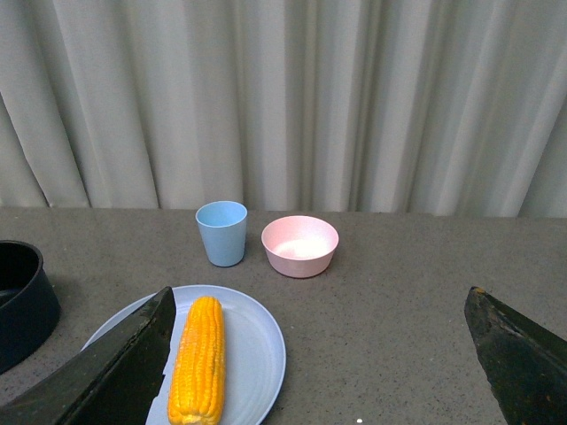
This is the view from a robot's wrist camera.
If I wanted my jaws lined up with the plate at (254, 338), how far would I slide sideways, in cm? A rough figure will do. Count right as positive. -4
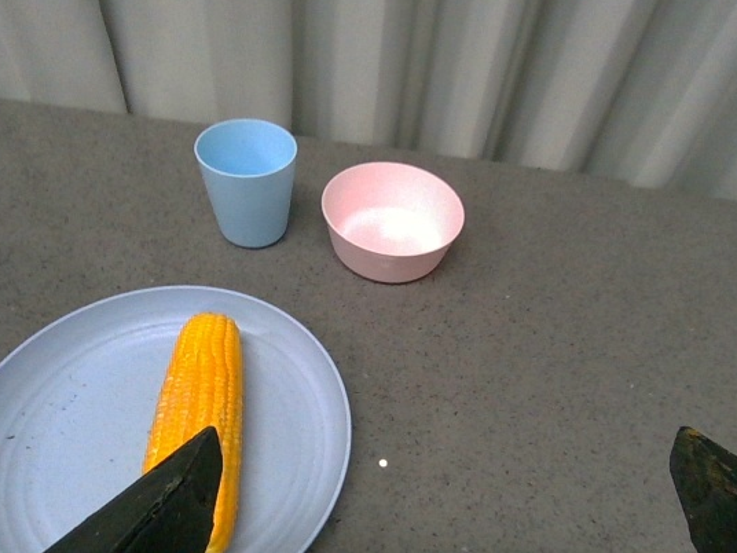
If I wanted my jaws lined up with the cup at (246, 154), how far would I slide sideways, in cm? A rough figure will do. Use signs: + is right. -13
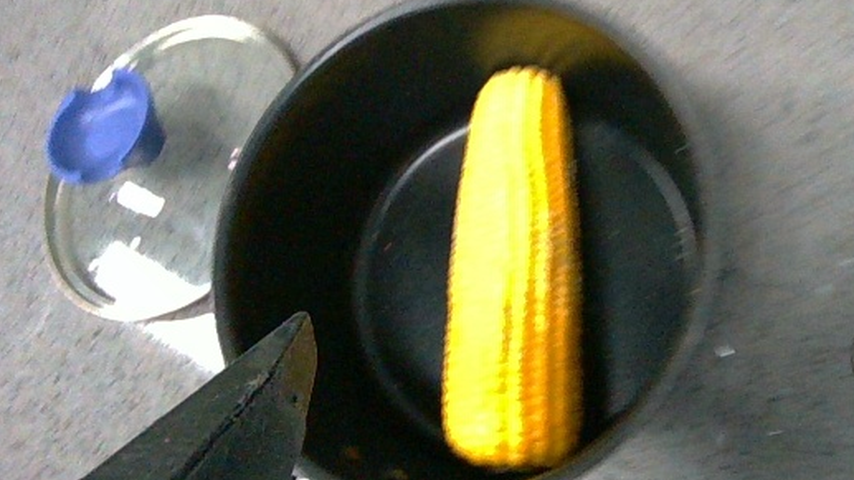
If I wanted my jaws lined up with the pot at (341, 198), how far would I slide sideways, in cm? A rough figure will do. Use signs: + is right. -8
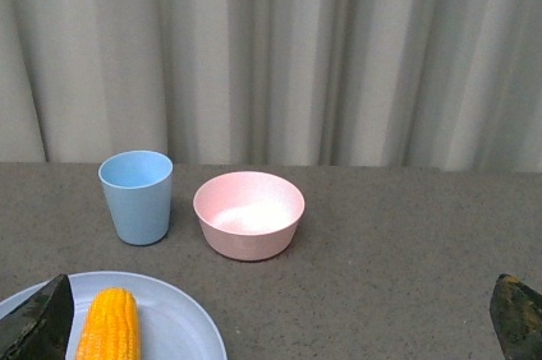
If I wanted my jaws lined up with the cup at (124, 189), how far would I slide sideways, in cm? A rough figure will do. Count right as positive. -11
